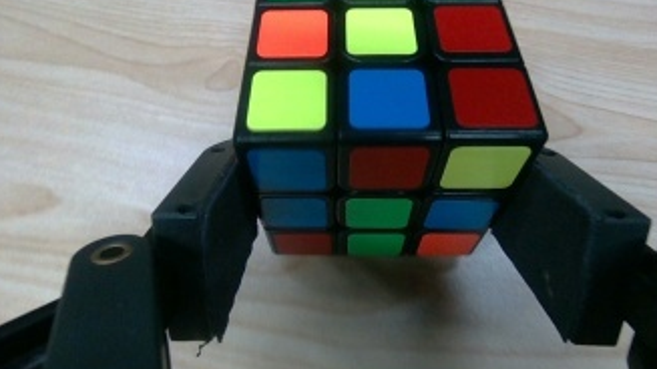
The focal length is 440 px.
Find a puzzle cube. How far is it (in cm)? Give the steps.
Position in the image: (388, 101)
Edges: (239, 109), (536, 104)
Size in the image = sqrt((536 - 239)**2 + (109 - 104)**2) = 297 px
Real size ~ 4.9 cm
Distance from the camera = focal length * real size / size in the image = 440 * 4.9 / 297 = 7.3 cm
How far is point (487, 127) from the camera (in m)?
0.069
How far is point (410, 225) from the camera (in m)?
0.090
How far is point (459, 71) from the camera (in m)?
0.075
